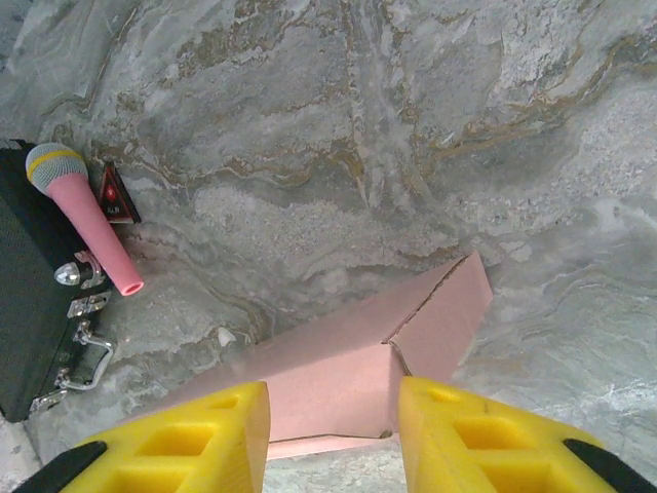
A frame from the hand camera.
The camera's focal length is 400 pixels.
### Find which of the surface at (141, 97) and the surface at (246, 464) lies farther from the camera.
The surface at (141, 97).

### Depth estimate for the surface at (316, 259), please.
299 millimetres.

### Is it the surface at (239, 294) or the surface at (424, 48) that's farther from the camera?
The surface at (239, 294).

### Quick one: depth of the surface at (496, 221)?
231 millimetres.

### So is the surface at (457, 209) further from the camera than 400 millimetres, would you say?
No.

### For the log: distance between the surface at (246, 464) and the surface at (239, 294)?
279 millimetres.

